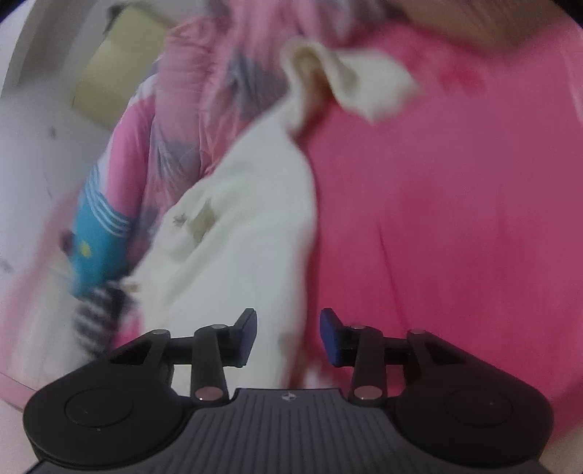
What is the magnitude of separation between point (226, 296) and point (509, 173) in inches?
10.97

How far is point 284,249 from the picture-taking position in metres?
0.223

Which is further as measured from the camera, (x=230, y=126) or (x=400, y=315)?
(x=230, y=126)

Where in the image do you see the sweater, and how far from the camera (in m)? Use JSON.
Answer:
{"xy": [237, 237], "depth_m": 0.316}

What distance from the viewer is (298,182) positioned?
0.273 m

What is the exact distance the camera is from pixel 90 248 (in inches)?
29.23

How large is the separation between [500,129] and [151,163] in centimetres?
78.6

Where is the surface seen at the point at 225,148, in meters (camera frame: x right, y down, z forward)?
(-0.145, -0.233, 0.584)

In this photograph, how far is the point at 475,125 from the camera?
16.0cm

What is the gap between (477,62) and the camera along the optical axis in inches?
7.07

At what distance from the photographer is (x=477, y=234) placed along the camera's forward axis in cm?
13.2

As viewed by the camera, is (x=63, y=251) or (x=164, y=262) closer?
(x=164, y=262)

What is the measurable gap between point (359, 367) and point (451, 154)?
0.582 feet

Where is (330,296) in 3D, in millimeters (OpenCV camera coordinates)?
(30, 34, 197)

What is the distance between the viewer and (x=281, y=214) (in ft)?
0.853

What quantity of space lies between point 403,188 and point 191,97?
2.069 ft

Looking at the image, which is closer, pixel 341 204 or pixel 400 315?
pixel 400 315

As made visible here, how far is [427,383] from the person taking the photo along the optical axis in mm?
55
